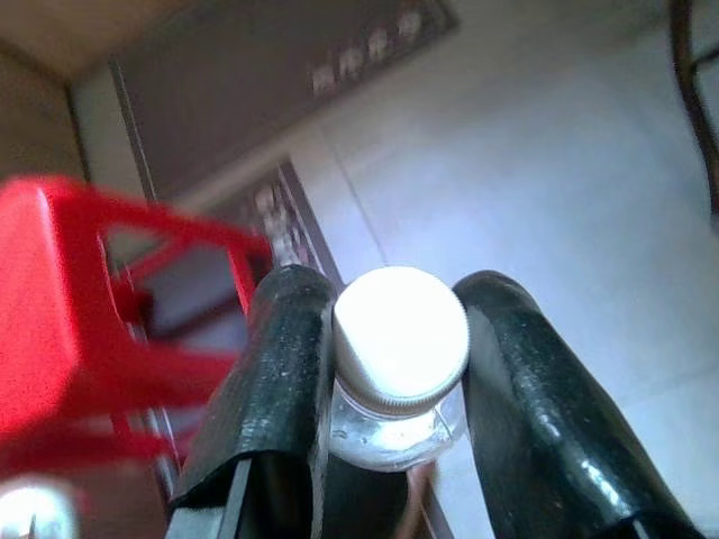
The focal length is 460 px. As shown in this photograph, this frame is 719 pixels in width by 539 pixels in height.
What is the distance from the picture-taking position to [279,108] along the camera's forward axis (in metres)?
0.97

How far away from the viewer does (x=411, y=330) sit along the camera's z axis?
8.3 centimetres

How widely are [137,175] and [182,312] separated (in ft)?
1.15

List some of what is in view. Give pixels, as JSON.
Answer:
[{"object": "small clear water bottle", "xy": [401, 338]}]

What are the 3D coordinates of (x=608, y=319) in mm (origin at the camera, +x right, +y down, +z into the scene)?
(371, 80, 692)

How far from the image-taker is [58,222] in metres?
0.54

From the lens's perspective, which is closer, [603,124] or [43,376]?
[43,376]

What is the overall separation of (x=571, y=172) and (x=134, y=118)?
39.11 inches

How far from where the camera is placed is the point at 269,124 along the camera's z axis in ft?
3.20

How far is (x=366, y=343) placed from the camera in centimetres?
8.2

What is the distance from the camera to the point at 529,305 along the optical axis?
0.08 metres

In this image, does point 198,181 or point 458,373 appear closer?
point 458,373

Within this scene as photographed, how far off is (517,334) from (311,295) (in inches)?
1.36

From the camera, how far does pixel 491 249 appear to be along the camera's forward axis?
785 mm

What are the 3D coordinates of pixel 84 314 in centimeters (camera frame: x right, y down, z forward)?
(-30.9, 5.3, 50.5)

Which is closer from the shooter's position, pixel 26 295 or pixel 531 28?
pixel 26 295

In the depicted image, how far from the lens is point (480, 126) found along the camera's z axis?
83.6 centimetres

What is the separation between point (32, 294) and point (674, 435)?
2.737 feet
